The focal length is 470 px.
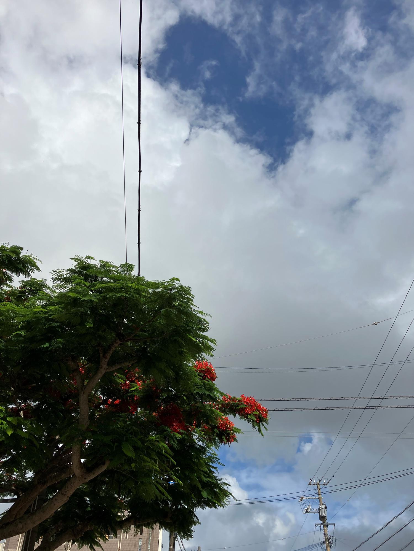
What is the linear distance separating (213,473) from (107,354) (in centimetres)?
529

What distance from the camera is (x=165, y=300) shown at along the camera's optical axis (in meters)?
8.36

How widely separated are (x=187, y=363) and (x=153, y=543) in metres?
33.0

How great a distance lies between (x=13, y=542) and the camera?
32719mm

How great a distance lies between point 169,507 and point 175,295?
610 centimetres

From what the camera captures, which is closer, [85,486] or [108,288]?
[108,288]

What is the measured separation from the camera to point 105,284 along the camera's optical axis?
798 centimetres

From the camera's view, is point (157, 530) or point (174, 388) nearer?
point (174, 388)

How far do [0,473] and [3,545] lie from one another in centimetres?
2434

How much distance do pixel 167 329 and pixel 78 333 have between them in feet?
5.14

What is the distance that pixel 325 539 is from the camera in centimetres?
3356

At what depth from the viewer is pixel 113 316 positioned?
8336mm

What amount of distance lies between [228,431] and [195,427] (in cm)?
82

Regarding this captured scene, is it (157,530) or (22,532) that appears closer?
(22,532)

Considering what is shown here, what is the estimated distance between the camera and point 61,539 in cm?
1088

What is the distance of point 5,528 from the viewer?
903 cm

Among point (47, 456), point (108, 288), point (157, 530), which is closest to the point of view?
point (108, 288)

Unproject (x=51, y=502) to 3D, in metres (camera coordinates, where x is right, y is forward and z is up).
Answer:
(-2.93, 8.77, -4.29)

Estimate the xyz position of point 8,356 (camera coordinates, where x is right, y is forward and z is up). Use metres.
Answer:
(-3.69, 8.68, -1.51)

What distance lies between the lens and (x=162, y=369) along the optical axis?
8.73 meters

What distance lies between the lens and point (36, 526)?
403 inches

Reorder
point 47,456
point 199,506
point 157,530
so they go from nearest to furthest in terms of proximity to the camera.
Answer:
1. point 47,456
2. point 199,506
3. point 157,530

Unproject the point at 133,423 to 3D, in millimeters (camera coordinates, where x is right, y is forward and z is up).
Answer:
(-1499, 9555, -3041)
